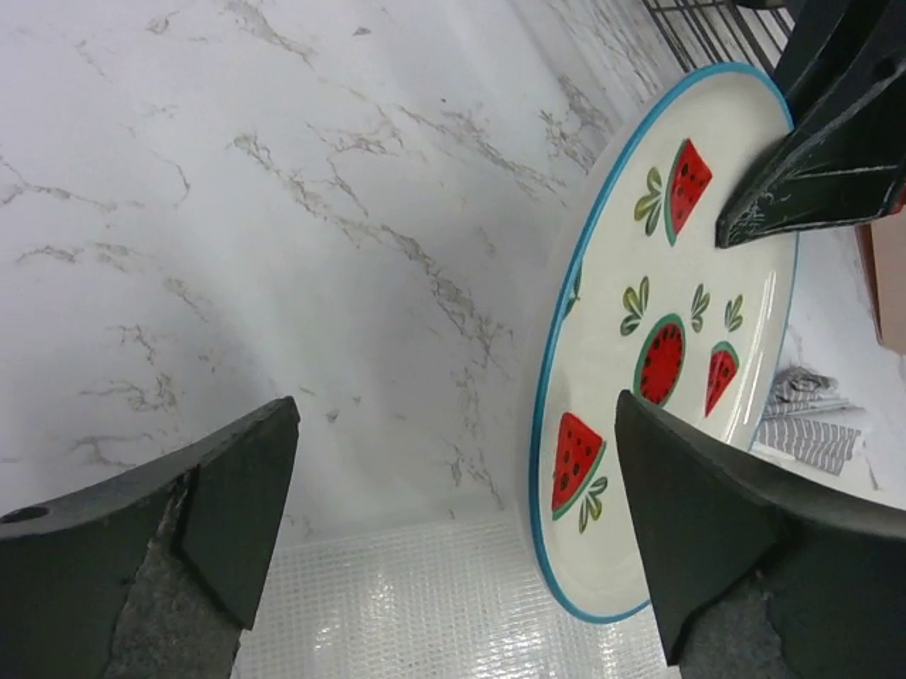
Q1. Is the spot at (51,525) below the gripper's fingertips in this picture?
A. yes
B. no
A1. A

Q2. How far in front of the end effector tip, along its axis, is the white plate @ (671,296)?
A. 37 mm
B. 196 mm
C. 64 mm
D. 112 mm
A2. C

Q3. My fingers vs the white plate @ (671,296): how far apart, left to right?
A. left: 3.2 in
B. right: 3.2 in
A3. B

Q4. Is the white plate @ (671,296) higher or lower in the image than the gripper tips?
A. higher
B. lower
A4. A

